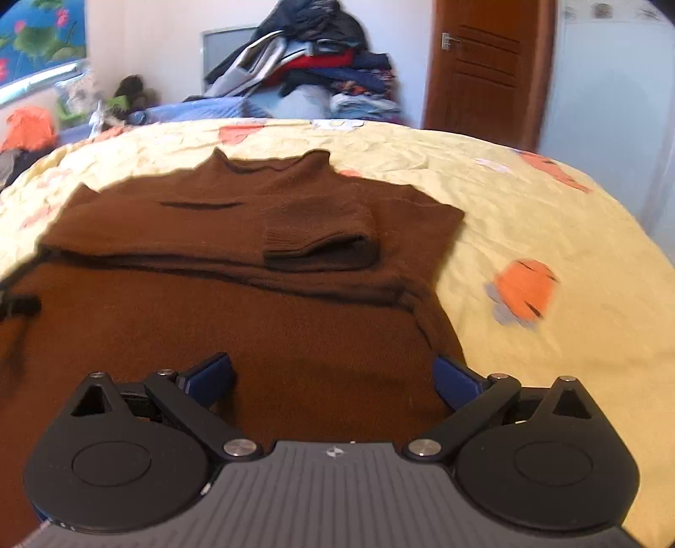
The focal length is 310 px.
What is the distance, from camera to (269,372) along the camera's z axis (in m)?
0.147

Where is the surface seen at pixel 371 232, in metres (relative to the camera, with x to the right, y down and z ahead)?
(0.024, -0.032, 0.199)

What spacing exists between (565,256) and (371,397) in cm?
23.5

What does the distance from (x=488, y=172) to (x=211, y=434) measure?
452mm

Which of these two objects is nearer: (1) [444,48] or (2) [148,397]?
(2) [148,397]

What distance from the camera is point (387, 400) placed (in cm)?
13.5

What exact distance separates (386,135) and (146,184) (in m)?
0.387

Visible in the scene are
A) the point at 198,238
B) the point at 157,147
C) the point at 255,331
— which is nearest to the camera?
the point at 255,331

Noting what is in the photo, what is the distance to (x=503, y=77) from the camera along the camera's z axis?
1.732m

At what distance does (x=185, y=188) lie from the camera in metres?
0.313

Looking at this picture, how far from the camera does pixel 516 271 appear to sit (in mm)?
215

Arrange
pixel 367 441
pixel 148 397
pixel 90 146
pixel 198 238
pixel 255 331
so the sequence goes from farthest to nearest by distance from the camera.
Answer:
pixel 90 146 > pixel 198 238 > pixel 255 331 > pixel 367 441 > pixel 148 397

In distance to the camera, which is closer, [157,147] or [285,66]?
[157,147]

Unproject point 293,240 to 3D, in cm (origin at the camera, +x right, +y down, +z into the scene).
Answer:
(-2.6, -2.7, 20.3)

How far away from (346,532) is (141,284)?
0.213 m

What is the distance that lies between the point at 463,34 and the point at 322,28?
1053 millimetres

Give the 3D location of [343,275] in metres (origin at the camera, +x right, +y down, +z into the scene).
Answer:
(0.006, -0.004, 0.192)

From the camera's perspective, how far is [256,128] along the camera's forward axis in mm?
529

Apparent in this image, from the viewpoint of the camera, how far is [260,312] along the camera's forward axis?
177 mm

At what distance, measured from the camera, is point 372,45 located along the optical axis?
5.804ft

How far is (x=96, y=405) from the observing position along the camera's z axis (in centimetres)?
6.7

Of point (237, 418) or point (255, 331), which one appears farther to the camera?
point (255, 331)

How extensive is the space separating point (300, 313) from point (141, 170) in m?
0.376
